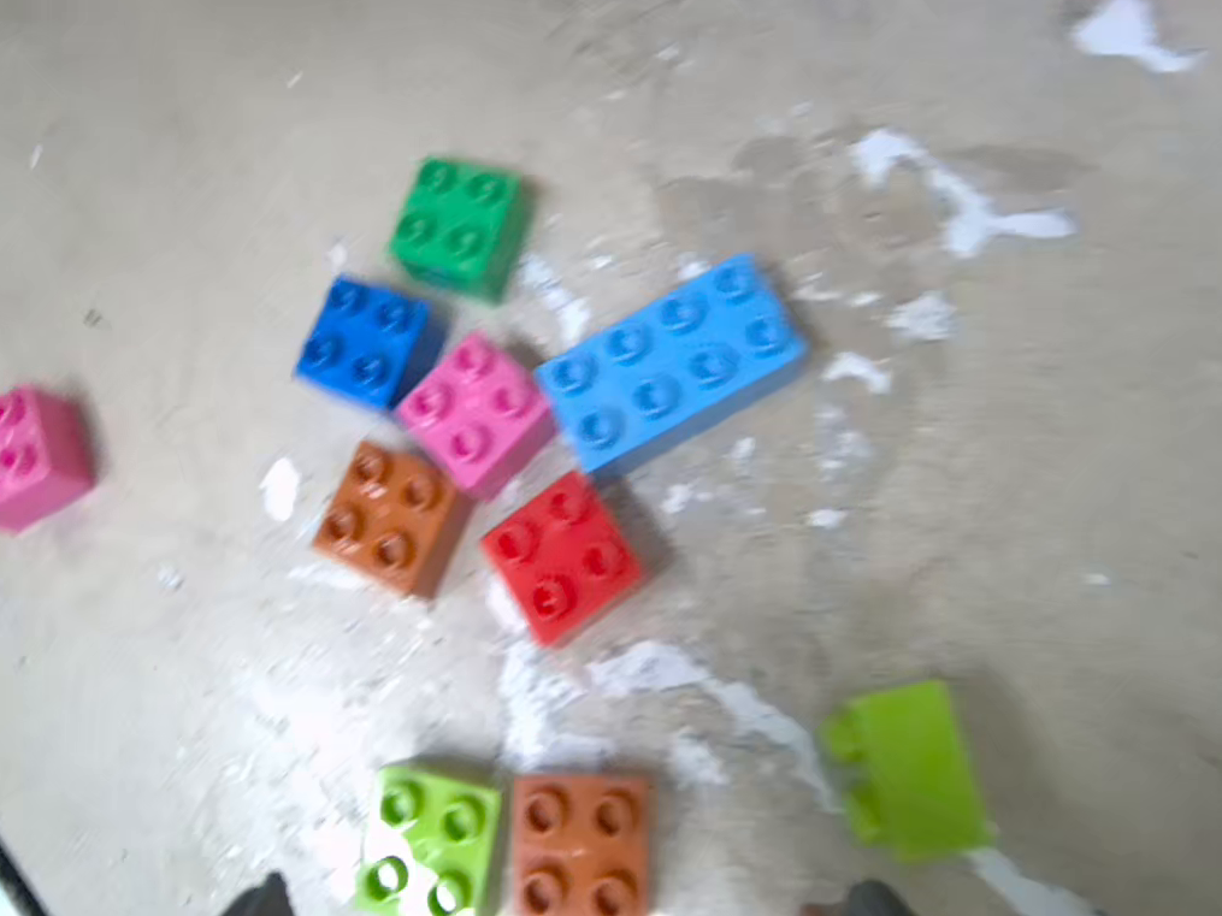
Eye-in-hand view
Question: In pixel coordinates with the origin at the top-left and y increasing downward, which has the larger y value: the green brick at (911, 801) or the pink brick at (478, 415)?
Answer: the green brick

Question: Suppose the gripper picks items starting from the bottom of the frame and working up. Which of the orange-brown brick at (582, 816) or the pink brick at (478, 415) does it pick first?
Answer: the orange-brown brick

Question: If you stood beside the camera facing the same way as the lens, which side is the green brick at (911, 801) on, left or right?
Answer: right

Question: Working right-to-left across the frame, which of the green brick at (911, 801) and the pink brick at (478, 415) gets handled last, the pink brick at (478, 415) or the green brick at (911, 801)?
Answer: the pink brick

